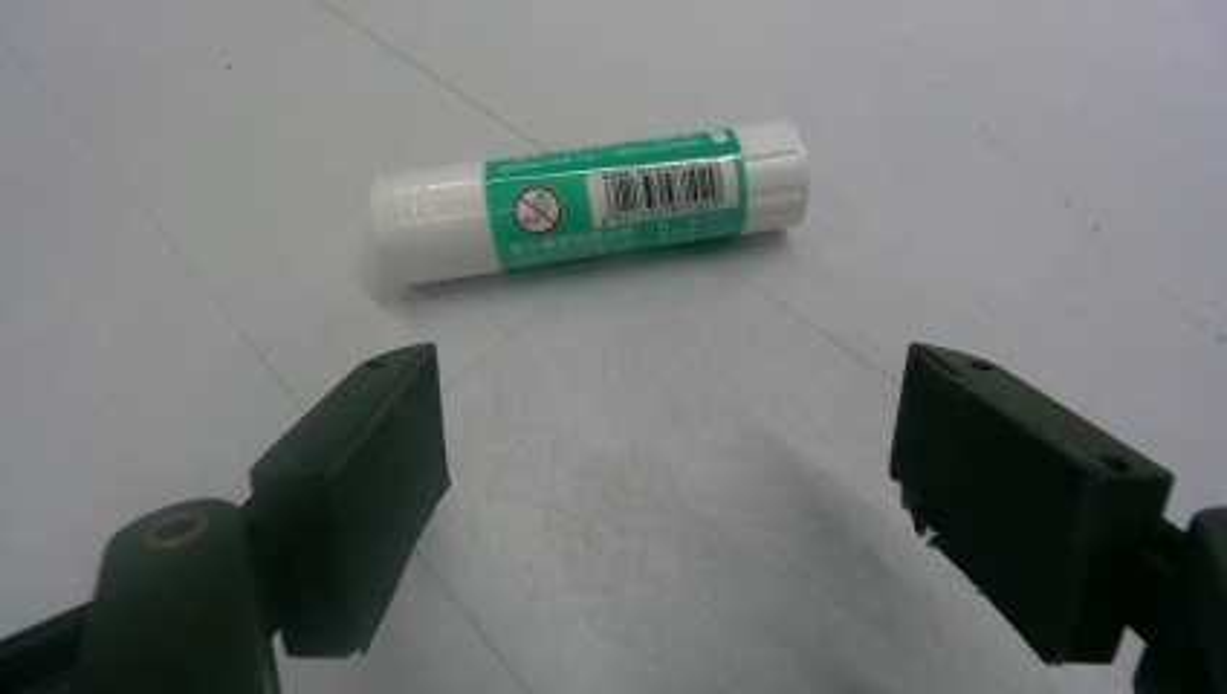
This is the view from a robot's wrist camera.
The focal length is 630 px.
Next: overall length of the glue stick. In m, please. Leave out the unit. 0.096
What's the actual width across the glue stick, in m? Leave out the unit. 0.023
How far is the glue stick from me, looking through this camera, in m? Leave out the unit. 0.137
